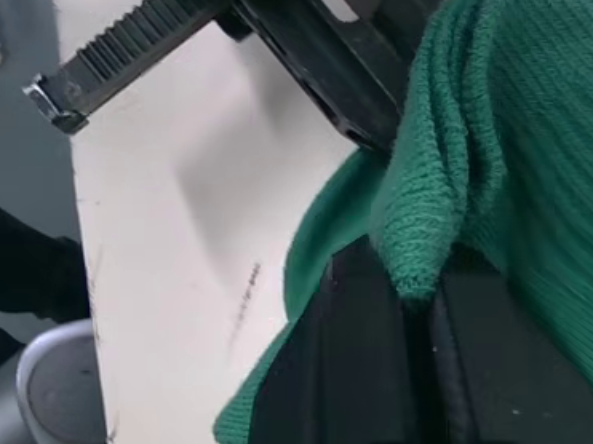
the spot at 256,2 depth (from camera)	12.0 cm
viewer distance to the spot at 232,19	16.2 cm
depth reading for the spot at 171,436	14.2 cm
true distance the spot at 232,19 to the spot at 262,398	12.0 cm
the spot at 370,16 depth estimate	12.1 cm
camera-to-spot at 175,200 distance	17.2 cm
camera-to-spot at 406,377 distance	6.4 cm
